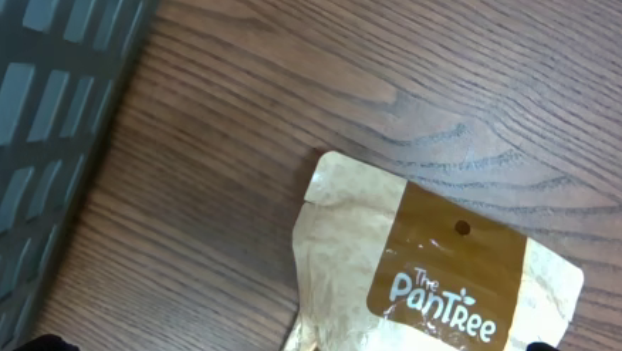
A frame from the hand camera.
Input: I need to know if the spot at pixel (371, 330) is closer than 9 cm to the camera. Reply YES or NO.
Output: NO.
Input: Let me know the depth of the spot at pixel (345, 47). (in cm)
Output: Roughly 24 cm.
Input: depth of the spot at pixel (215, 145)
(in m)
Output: Roughly 0.25 m.
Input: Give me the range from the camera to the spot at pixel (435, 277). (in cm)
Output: Roughly 21 cm.
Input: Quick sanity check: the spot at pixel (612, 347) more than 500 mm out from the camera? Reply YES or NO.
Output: NO.
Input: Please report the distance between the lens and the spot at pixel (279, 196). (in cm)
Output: Roughly 25 cm.
